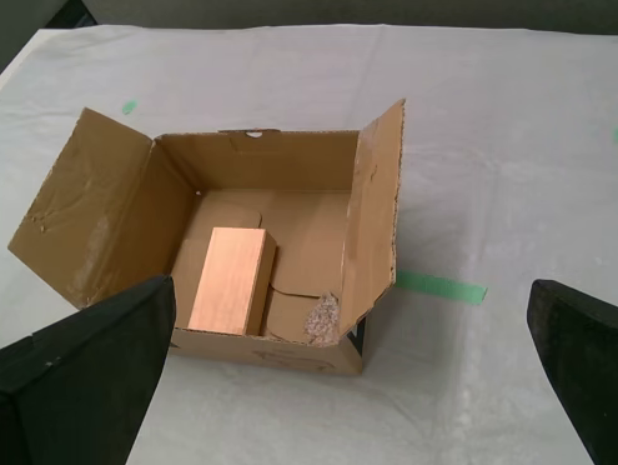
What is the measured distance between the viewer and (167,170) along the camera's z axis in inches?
20.93

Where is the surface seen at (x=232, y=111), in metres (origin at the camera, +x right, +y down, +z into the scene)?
(-0.102, -0.162, 0.651)

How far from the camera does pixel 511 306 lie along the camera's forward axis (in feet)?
1.44

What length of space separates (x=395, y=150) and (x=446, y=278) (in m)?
0.17

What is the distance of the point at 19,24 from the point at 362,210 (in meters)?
1.99

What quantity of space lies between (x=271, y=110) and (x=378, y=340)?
0.34 meters

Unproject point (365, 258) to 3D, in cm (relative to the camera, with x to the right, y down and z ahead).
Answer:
(3.9, 1.8, 34.4)

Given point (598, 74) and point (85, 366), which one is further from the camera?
point (598, 74)

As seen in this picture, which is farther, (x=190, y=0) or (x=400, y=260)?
(x=190, y=0)

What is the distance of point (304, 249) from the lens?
20.23 inches

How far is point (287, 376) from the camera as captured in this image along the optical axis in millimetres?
457

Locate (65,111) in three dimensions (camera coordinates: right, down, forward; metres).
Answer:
(-0.379, -0.188, 0.748)

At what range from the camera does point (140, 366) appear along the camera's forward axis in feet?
0.30

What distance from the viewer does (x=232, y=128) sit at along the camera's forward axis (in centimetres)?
63.5

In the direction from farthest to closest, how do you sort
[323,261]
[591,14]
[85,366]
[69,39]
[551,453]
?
1. [69,39]
2. [591,14]
3. [323,261]
4. [551,453]
5. [85,366]

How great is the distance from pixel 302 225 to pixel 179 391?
206mm

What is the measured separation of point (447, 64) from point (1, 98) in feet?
2.38

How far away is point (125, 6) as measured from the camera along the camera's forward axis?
956 millimetres

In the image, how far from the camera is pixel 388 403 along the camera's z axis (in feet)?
1.39

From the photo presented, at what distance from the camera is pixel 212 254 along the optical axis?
1.616 ft

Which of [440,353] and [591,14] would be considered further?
[591,14]

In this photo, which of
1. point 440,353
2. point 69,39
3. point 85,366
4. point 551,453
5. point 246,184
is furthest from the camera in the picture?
point 69,39

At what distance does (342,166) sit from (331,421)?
9.43 inches
